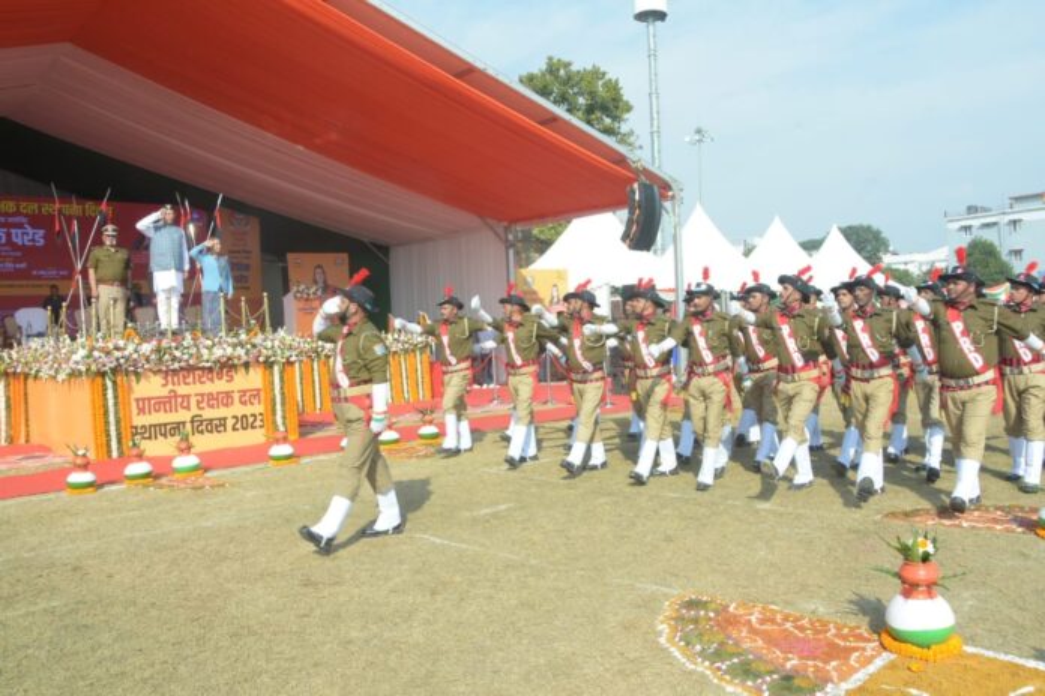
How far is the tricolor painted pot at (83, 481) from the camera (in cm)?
896.1
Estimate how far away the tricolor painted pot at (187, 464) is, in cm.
965.6
